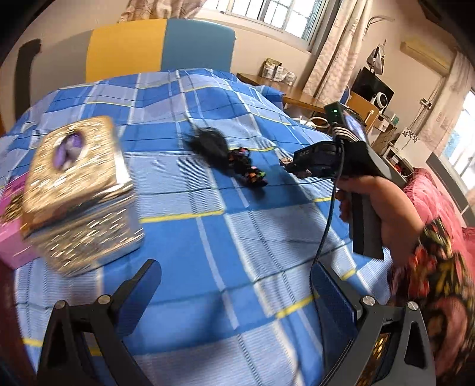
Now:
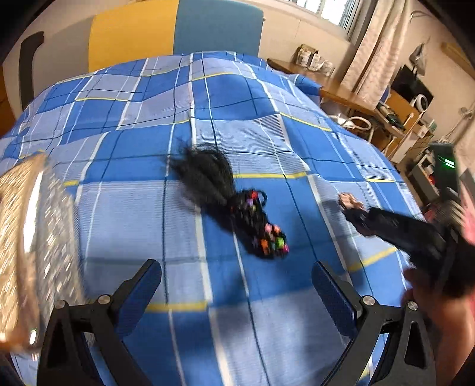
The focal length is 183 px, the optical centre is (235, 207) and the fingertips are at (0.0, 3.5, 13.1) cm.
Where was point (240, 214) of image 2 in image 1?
[237, 158]
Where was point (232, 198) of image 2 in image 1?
[230, 152]
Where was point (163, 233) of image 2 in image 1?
[187, 177]
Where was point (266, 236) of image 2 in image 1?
[253, 171]
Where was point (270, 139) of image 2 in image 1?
[246, 130]
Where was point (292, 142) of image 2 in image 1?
[262, 131]
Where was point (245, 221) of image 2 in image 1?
[240, 161]
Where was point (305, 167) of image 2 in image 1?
[272, 144]
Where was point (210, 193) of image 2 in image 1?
[217, 149]
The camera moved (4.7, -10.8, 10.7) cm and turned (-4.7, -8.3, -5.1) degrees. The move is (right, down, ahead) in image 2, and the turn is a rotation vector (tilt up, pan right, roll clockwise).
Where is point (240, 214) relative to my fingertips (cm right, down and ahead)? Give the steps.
In image 1: (237, 158)
Lens distortion: small
Corrected for the turn = (237, 158) rotated by (4.7, 8.3, 5.1) degrees = (269, 142)
Disparity in y = 142 - 214 = -72 px
Pixels from centre = 142 - 207 = -65 px
Depth = (focal length * move down - pixels from centre * move ahead) / disparity = (183 * (-10.8) - (-65) * 10.7) / (-72) = (-1976.4 - (-695.5)) / (-72) = -1280.9 / (-72) = 17.8 cm
Right of the camera = (x - centre x) * depth / focal length = (240 - 235) * 17.8 / 183 = 0.5 cm
Down from the camera = (y - centre y) * depth / focal length = (214 - 207) * 17.8 / 183 = 0.7 cm
From the fingertips = (right, down, depth) - fingertips = (0.5, 0.7, 17.8) - (0.0, 3.5, 13.1) = (0.5, -2.8, 4.7) cm
Between the fingers? no
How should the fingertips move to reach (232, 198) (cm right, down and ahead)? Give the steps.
In image 1: (230, 152)
Lens distortion: small
Corrected for the turn = (230, 152) rotated by (4.7, 8.3, 5.1) degrees = (263, 136)
Disparity in y = 136 - 198 = -62 px
Pixels from centre = 136 - 207 = -71 px
Depth = (focal length * move down - pixels from centre * move ahead) / disparity = (183 * (-10.8) - (-71) * 10.7) / (-62) = (-1976.4 - (-759.7)) / (-62) = -1216.7 / (-62) = 19.6 cm
Right of the camera = (x - centre x) * depth / focal length = (232 - 235) * 19.6 / 183 = -0.3 cm
Down from the camera = (y - centre y) * depth / focal length = (198 - 207) * 19.6 / 183 = -1.0 cm
From the fingertips = (right, down, depth) - fingertips = (-0.3, -1.0, 19.6) - (0.0, 3.5, 13.1) = (-0.3, -4.5, 6.5) cm
Between the fingers? no
